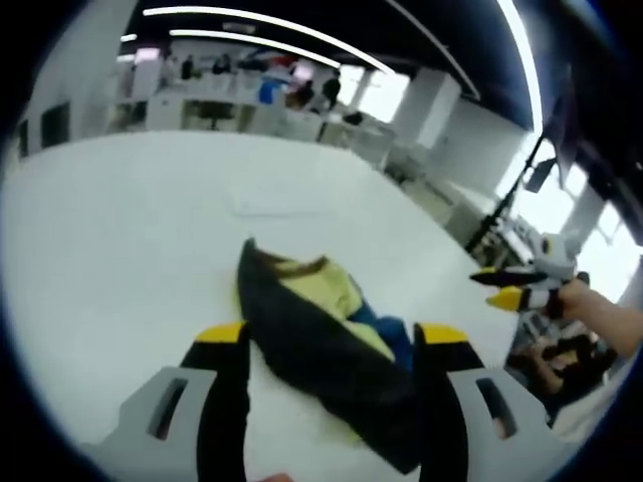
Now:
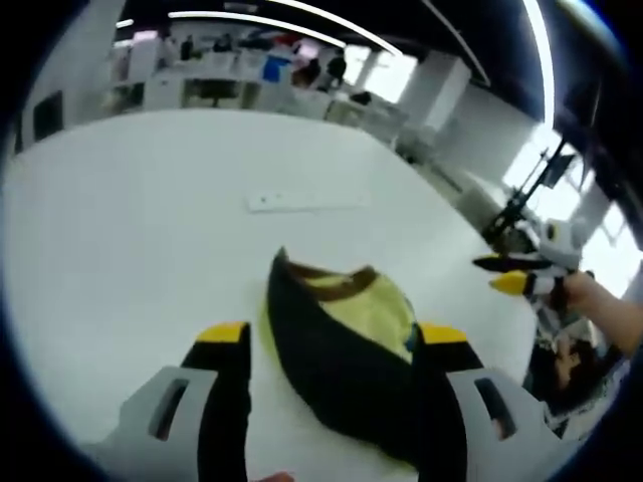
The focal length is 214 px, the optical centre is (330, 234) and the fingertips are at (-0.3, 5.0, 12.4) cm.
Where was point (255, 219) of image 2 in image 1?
[239, 220]
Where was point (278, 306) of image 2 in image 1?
[248, 287]
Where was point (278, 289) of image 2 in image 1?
[248, 273]
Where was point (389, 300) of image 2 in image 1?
[339, 282]
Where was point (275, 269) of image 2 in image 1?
[245, 257]
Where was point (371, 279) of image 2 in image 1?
[324, 265]
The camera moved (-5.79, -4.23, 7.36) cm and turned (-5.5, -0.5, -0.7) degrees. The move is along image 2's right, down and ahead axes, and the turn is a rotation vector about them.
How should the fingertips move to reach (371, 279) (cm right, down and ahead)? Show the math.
In image 1: (324, 265)
Lens distortion: small
Corrected for the turn = (324, 265) rotated by (5.5, 0.5, 0.7) degrees = (326, 244)
Parallax in x = 326 - 371 = -45 px
Pixels from centre = 326 - 330 = -4 px
Depth = (focal length * move right - pixels from centre * move ahead) / parallax = (214 * (-5.79) - (-4) * 7.36) / (-45) = (-1239.06 - (-29.44)) / (-45) = -1209.62 / (-45) = 26.9 cm
Right of the camera: about 5.3 cm
Down from the camera: about 5.8 cm
Offset = (right, down, depth) - fingertips = (5.3, 5.8, 26.9) - (-0.3, 5.0, 12.4) = (5.6, 0.8, 14.5) cm
If I closed now, would that point be between the fingertips? no
